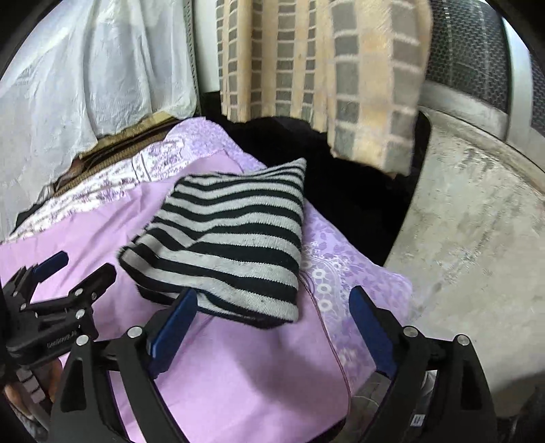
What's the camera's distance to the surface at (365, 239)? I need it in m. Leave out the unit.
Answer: 0.554
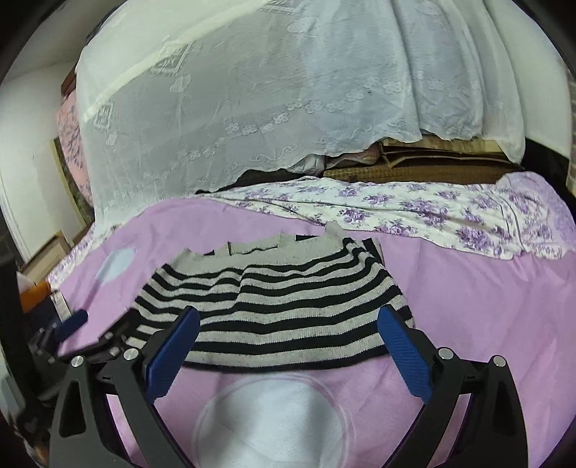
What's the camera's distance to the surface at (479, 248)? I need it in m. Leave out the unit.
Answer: 0.273
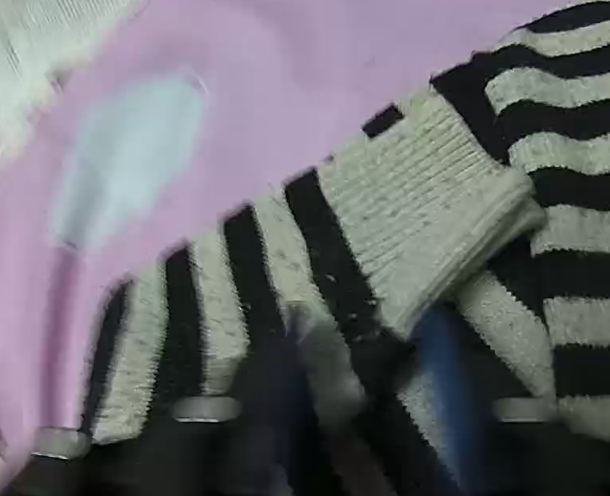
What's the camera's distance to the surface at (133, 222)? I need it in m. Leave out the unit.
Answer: 0.264
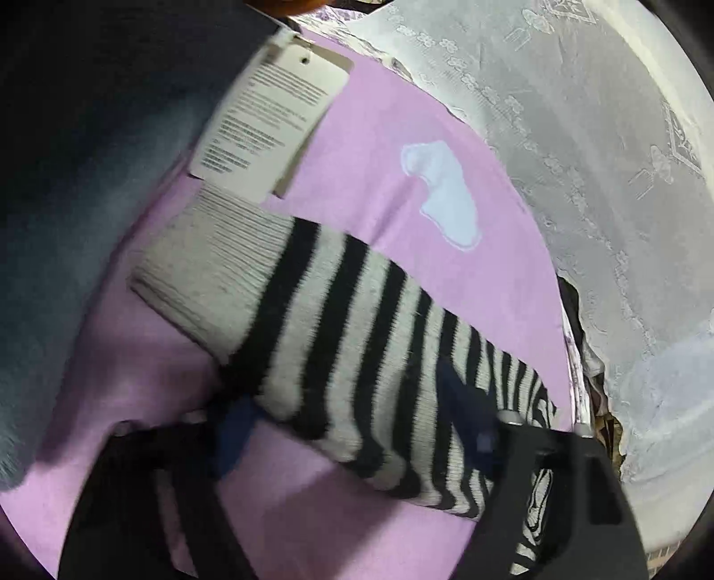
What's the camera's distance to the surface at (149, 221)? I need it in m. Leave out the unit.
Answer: 0.085
